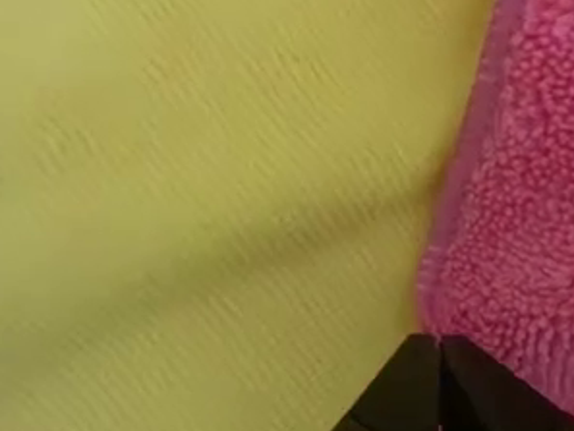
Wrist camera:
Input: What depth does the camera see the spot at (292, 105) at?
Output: 11.5 centimetres.
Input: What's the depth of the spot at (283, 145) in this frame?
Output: 11.4 centimetres.
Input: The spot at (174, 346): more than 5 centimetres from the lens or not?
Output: Yes.
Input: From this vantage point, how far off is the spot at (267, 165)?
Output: 11.4 centimetres.
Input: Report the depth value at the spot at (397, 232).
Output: 11.6 centimetres.
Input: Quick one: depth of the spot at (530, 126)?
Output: 11.2 centimetres.
